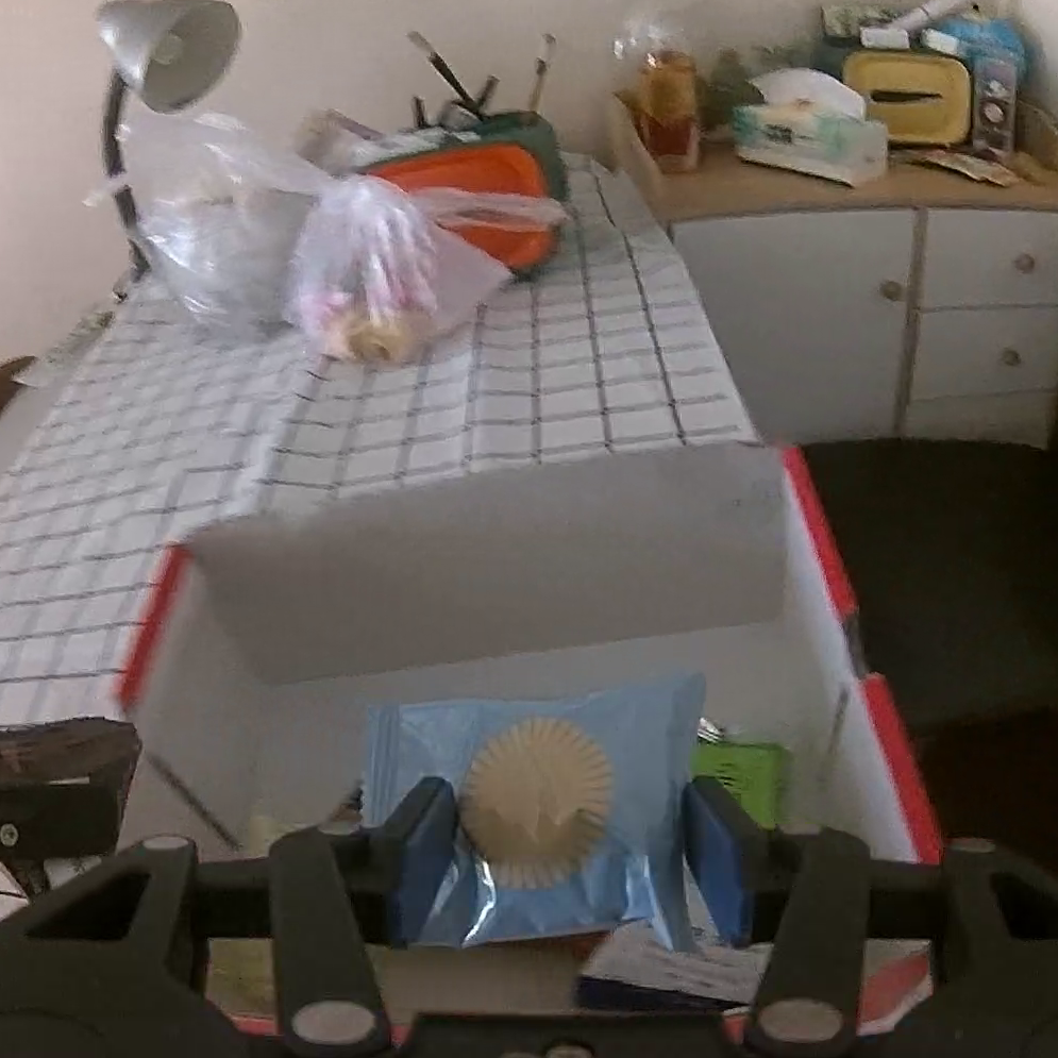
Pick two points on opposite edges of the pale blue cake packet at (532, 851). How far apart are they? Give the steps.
Actual span ≈ 4.4 cm
Opposite edges: (531, 937), (534, 701)
Span in the image = √((534 − 531)² + (937 − 701)²) = 236 px
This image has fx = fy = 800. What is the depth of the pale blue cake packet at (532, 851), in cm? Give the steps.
Depth = focal length × actual span / span in the image = 800 × 4.4 / 236 = 14.9 cm
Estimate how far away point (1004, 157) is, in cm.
78.1
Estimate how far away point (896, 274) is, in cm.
78.7
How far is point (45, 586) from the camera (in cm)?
49.8
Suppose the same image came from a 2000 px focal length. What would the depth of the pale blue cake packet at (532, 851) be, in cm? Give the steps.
Depth = focal length × actual span / span in the image = 2000 × 4.4 / 236 = 37.3 cm
